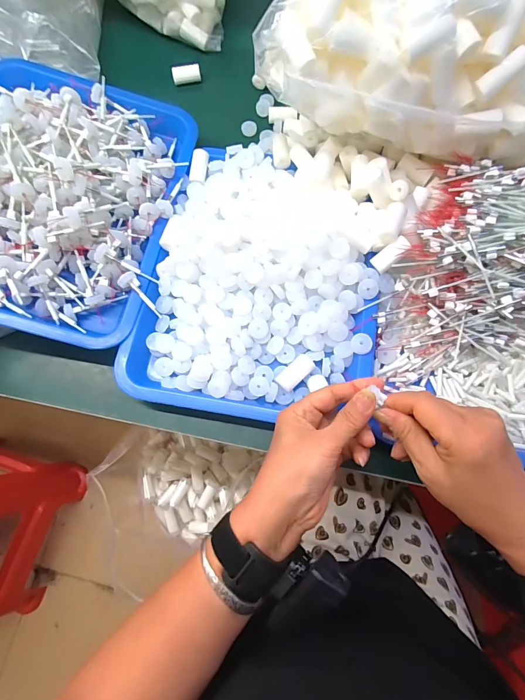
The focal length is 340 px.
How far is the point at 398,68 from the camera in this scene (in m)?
0.294

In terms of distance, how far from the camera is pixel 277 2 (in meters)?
0.292

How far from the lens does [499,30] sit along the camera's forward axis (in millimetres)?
289

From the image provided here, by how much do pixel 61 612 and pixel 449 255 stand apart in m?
1.303

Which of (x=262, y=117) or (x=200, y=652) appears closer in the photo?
(x=200, y=652)

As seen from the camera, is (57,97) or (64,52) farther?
(64,52)

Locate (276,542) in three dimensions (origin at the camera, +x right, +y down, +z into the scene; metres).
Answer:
(0.010, 0.140, 0.251)

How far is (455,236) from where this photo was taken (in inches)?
13.72

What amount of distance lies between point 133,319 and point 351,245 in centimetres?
24.4

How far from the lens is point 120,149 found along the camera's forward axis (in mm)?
405

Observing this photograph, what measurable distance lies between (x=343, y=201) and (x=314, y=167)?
5.6cm

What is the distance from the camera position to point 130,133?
0.432 meters

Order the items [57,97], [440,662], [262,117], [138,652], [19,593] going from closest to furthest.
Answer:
[138,652] < [440,662] < [57,97] < [262,117] < [19,593]

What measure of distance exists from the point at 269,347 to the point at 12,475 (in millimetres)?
881

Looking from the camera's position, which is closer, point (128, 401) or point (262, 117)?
point (128, 401)

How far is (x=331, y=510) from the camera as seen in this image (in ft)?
1.403

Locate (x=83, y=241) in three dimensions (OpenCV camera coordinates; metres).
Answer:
(-0.193, -0.116, 0.371)

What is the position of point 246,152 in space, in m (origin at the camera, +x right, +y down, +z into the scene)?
(-0.020, -0.242, 0.421)

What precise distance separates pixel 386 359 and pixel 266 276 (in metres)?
0.157

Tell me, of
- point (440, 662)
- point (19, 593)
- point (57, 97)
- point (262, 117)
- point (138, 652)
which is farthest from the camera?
point (19, 593)

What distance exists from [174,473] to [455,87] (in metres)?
0.673

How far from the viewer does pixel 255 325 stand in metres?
0.370

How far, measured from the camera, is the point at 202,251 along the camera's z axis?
375 millimetres
